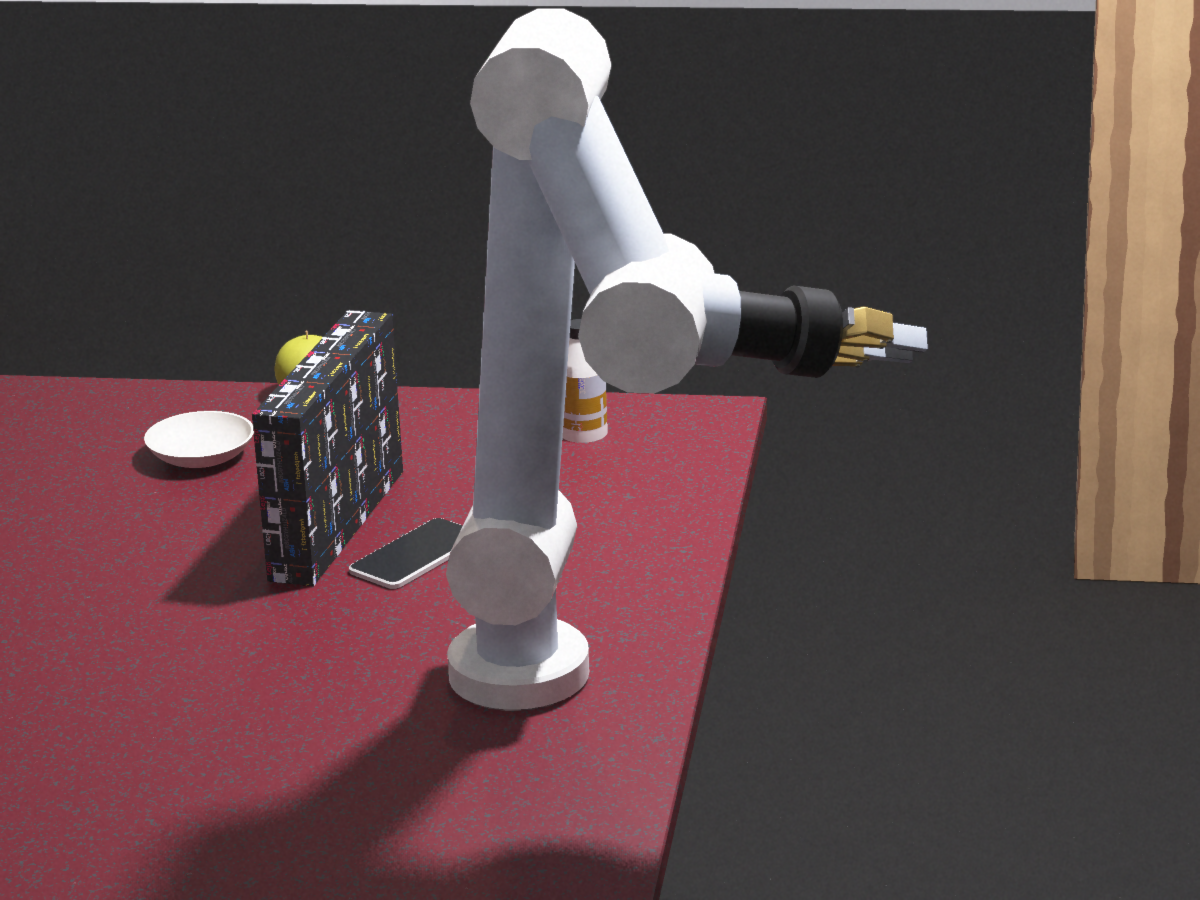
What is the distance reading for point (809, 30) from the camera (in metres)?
7.544

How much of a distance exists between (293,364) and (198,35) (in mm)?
4386

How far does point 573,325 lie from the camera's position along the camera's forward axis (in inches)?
131.82

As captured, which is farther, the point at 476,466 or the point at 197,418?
the point at 197,418

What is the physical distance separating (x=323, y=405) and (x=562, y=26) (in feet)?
2.022

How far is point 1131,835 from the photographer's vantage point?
4091 millimetres

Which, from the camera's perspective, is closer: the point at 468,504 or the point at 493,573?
the point at 493,573

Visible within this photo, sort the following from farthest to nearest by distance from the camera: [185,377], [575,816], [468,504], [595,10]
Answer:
1. [595,10]
2. [185,377]
3. [468,504]
4. [575,816]

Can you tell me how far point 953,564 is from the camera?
190.75 inches

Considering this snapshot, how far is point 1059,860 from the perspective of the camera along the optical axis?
4041mm

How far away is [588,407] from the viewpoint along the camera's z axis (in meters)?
3.367

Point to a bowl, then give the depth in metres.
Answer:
(199,438), 3.418 metres

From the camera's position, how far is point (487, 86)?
8.440 ft

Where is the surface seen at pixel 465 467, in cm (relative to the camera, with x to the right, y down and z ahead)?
(-15.4, 2.0, 333.6)

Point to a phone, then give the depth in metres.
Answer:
[409,555], 3.124 metres

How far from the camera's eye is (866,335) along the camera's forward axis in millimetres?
2607

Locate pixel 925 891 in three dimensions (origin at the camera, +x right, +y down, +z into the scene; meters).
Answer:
(0.444, 0.603, 3.984)

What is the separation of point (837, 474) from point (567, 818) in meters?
2.567

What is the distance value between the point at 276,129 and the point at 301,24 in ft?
2.793
